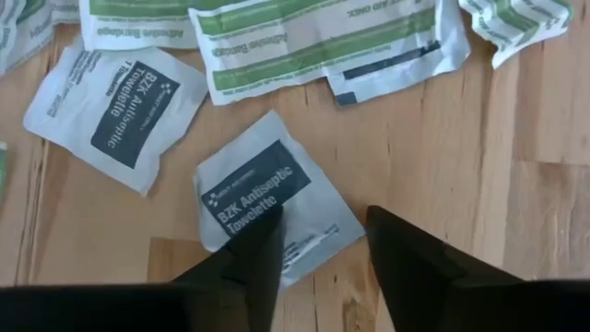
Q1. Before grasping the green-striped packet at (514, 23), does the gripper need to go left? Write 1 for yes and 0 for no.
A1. 0

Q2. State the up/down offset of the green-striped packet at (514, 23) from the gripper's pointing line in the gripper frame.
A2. Up: 6.4 centimeters

